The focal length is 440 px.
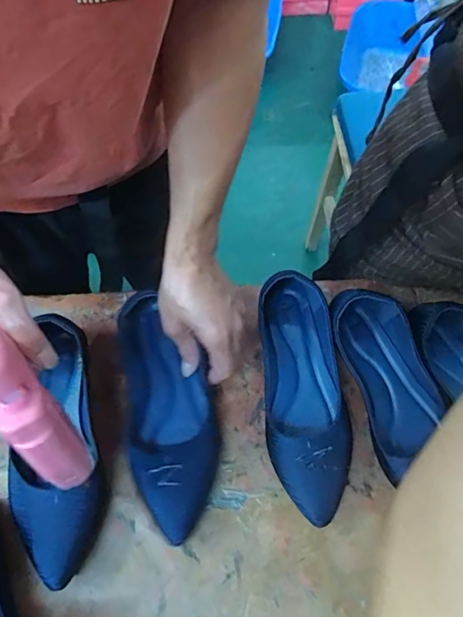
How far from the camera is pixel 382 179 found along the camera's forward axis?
1.448 feet

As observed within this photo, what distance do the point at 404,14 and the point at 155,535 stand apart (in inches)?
91.78

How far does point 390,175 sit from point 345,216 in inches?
4.35

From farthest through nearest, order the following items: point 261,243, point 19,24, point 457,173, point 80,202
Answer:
point 261,243, point 80,202, point 457,173, point 19,24

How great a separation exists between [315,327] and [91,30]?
1.197 ft

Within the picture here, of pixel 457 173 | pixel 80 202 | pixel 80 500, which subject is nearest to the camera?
pixel 457 173

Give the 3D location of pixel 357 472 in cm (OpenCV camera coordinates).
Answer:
(13.0, 17.0, 45.2)

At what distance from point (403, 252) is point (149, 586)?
16.77 inches

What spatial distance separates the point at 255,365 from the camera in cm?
51.2

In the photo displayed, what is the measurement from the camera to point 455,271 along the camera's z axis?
0.470m

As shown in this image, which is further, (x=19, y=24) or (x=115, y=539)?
(x=115, y=539)

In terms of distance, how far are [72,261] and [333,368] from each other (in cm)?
40.7

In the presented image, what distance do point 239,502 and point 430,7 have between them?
229.0cm

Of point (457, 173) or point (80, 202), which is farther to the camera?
point (80, 202)

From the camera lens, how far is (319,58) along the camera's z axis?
6.824 ft

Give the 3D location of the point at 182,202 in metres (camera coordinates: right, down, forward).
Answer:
(-0.046, -0.097, 0.408)

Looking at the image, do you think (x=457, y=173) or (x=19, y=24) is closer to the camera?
(x=19, y=24)

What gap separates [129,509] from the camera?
428mm

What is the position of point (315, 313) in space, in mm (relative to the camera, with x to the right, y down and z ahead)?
(99, 7, 521)

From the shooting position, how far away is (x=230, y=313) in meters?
0.444

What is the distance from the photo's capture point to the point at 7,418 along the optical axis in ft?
0.978

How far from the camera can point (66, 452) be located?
327mm

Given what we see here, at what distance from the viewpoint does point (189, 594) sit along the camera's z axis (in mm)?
397
